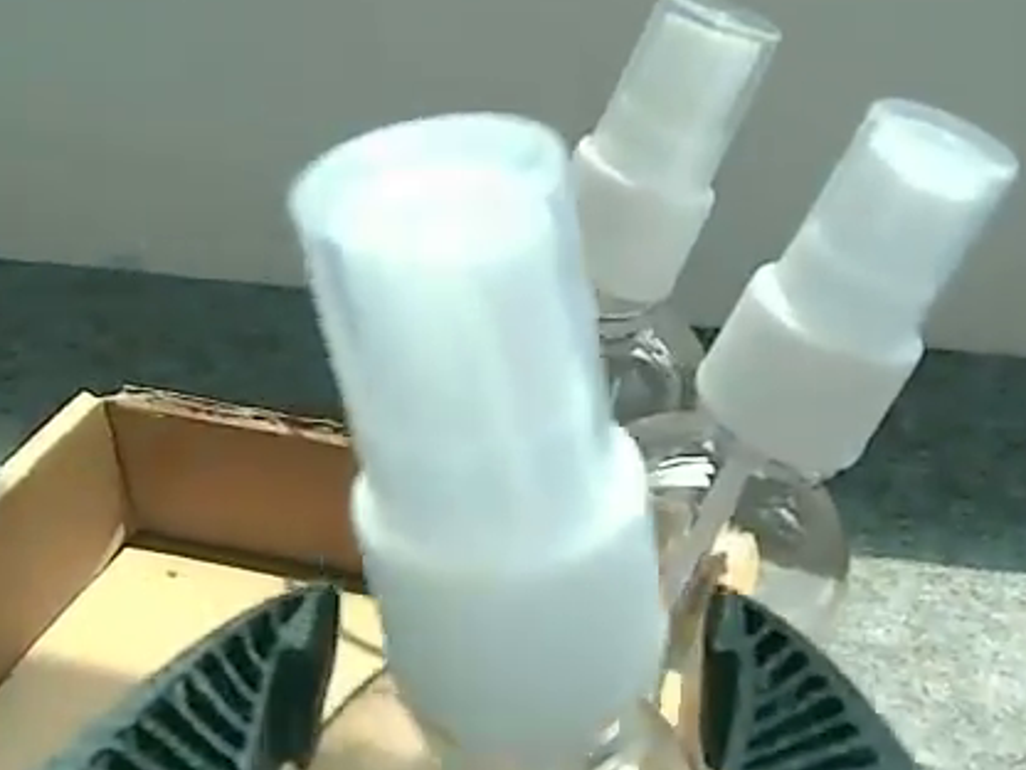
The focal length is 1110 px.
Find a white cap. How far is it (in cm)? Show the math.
Location: (649, 161)
Endpoints: (602, 121), (716, 168)
Apparent size = √((716 - 602)² + (168 - 121)²) = 123 px
Actual size ≈ 1.8 cm
Depth = focal length · actual size / apparent size = 1110 · 1.8 / 123 = 16.2 cm
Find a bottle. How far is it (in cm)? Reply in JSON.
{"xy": [812, 354], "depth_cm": 12.7}
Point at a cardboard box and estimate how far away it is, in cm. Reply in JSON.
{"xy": [151, 514], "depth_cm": 27.3}
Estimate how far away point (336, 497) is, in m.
0.26
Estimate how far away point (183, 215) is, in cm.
37.6
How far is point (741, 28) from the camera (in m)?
0.15
